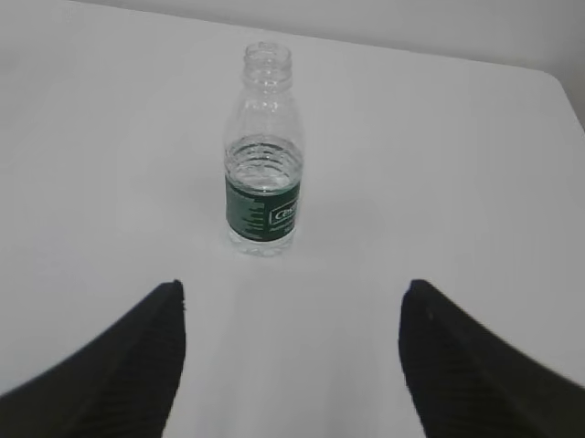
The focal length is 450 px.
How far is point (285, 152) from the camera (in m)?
0.308
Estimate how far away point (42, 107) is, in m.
0.479
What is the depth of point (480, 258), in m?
0.396
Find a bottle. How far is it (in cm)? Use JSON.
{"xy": [262, 140], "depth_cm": 29.8}
